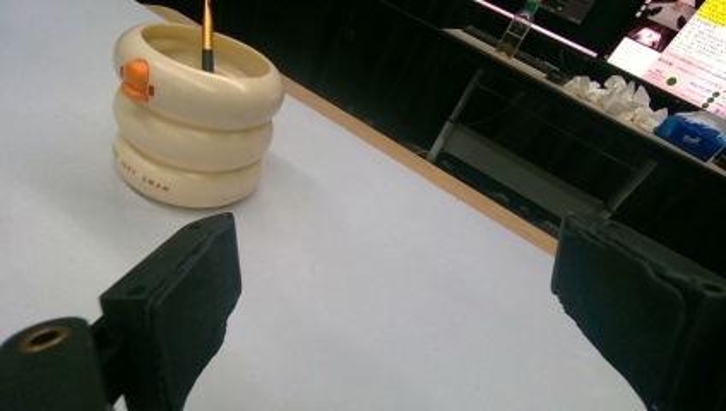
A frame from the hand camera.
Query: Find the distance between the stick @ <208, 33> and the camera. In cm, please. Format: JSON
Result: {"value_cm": 24.7}
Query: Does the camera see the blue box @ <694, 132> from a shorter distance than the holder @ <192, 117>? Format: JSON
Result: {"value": false}
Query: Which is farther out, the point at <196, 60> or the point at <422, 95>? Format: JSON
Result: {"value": "point at <422, 95>"}
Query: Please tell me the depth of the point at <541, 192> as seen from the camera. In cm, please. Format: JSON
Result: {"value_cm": 171.6}
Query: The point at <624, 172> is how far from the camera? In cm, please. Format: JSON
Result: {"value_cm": 156.8}
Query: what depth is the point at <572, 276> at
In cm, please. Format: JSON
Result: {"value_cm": 8.6}
